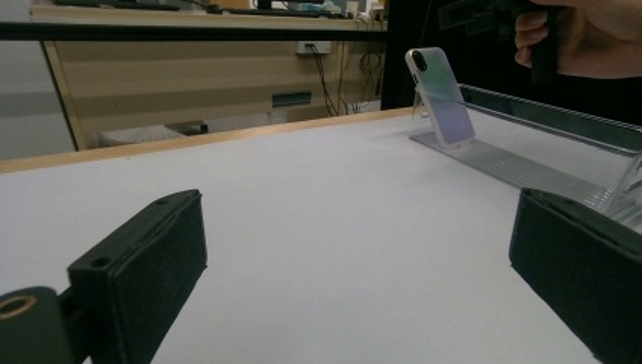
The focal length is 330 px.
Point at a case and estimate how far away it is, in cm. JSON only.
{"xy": [441, 94], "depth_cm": 43.9}
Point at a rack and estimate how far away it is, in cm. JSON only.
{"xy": [523, 163], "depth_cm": 41.2}
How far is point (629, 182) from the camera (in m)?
0.296
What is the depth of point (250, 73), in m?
1.441
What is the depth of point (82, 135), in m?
1.218
